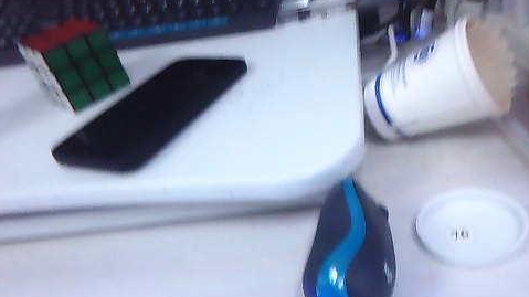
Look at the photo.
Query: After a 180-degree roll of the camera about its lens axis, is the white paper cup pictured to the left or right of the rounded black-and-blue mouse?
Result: left
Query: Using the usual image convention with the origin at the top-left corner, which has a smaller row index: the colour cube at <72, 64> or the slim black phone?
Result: the colour cube
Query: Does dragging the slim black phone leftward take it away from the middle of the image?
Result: yes
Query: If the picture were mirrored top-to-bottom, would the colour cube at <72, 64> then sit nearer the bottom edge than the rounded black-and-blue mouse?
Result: yes
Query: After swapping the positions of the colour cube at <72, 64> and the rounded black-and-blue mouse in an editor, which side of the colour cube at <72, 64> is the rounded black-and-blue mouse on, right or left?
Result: left
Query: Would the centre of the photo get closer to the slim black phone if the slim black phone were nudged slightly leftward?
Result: no
